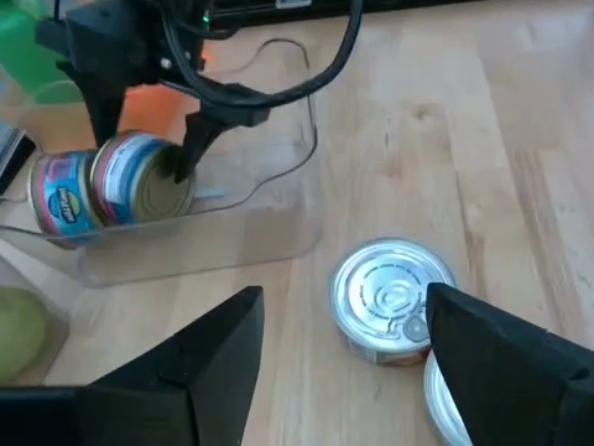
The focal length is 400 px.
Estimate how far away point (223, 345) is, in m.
0.072
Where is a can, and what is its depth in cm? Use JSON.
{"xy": [384, 274], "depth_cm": 27.1}
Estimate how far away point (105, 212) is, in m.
0.315
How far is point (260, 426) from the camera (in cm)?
26.0
